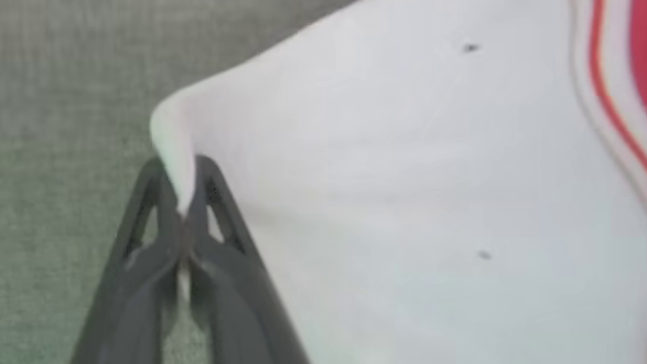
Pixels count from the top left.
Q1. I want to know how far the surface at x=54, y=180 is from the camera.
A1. approx. 12.4 centimetres

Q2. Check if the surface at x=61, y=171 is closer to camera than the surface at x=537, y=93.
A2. yep

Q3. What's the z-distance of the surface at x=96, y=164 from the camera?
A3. approx. 12.8 centimetres

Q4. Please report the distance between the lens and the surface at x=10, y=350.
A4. approx. 12.3 centimetres

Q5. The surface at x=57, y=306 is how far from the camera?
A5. approx. 12.6 centimetres

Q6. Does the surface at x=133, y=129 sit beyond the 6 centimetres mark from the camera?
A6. yep

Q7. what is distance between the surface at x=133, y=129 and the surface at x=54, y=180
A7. approx. 2.3 centimetres

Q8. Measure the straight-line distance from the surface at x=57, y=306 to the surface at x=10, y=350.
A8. approx. 1.5 centimetres

